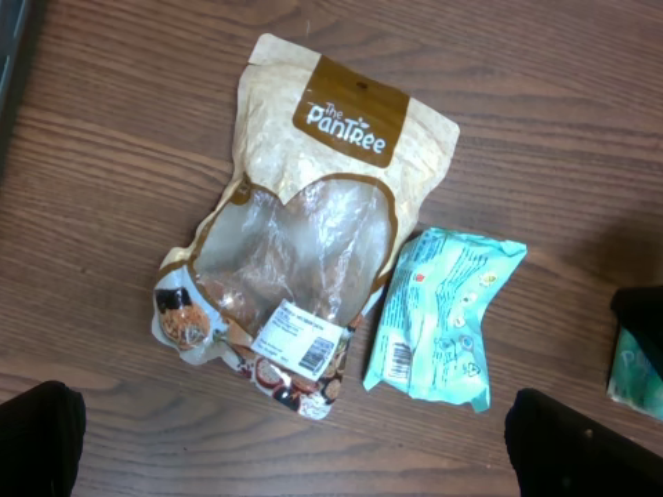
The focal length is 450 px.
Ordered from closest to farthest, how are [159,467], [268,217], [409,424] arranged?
[268,217] → [159,467] → [409,424]

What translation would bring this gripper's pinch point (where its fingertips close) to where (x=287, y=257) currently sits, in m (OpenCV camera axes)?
(-0.018, -0.028, 0.182)

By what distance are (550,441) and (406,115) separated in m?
0.259

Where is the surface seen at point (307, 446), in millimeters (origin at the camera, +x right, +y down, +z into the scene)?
(-17, 137, 310)

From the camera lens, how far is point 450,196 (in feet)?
1.087

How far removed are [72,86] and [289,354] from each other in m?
0.230

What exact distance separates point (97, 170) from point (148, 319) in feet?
0.349

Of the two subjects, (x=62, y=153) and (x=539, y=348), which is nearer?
(x=62, y=153)

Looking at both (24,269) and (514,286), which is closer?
(24,269)

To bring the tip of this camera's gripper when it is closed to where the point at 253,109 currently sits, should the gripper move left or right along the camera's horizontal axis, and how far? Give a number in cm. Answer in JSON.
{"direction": "left", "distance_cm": 4.0}

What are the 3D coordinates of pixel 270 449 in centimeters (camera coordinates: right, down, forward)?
(-4.3, 13.8, 30.5)

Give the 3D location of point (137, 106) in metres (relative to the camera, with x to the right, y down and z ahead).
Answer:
(-0.132, -0.096, 0.294)

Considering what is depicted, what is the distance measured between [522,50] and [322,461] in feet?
1.088

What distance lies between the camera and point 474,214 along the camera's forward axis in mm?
334

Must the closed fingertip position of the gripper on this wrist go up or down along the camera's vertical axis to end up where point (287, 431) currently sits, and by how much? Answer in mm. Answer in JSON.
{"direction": "down", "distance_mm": 92}

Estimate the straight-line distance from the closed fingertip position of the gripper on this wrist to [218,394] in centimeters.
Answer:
22.6

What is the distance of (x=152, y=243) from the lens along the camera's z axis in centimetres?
29.4

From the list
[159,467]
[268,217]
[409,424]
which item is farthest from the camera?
[409,424]

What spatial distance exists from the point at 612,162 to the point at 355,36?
0.214 metres

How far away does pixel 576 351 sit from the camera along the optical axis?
34.5 centimetres

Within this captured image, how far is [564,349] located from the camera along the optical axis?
0.344 meters

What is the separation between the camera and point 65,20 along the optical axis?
287mm

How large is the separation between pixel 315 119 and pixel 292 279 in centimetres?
10.3

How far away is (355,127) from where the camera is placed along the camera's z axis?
29.3 centimetres

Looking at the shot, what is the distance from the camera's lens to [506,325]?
33.7 cm

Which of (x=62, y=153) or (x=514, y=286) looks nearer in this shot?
(x=62, y=153)

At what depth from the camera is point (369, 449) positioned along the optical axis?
1.041 ft
